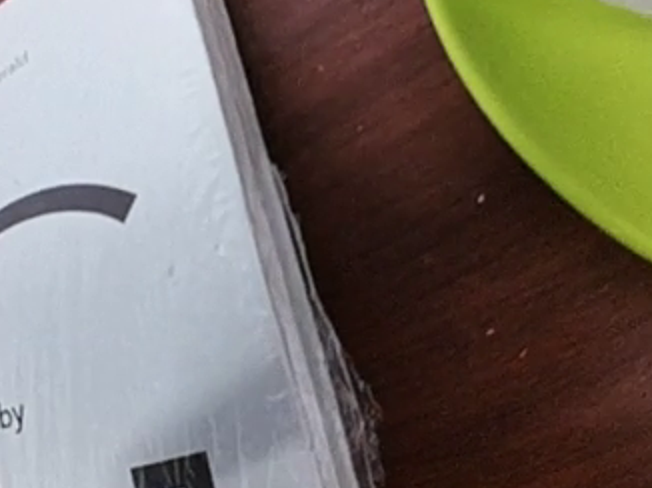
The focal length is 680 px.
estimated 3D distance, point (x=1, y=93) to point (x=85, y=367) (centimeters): 7.0
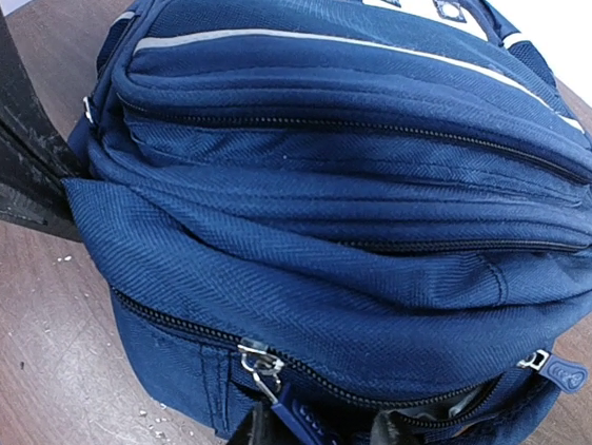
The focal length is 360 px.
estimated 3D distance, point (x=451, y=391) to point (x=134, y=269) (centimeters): 8.0
